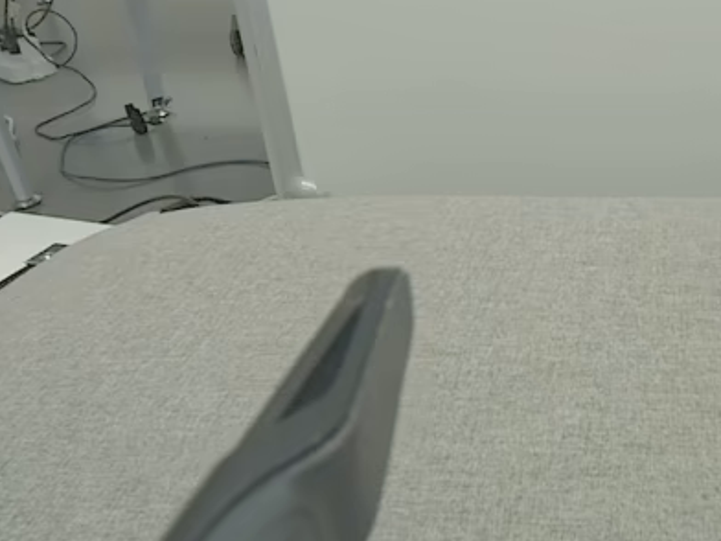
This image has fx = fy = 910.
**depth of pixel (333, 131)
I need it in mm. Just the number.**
777

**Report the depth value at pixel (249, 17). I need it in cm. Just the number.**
74.0

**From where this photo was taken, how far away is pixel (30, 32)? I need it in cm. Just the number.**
218.6

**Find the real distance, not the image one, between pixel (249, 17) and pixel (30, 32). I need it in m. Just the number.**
1.618

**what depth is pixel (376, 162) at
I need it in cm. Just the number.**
77.8

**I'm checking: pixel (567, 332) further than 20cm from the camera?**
yes

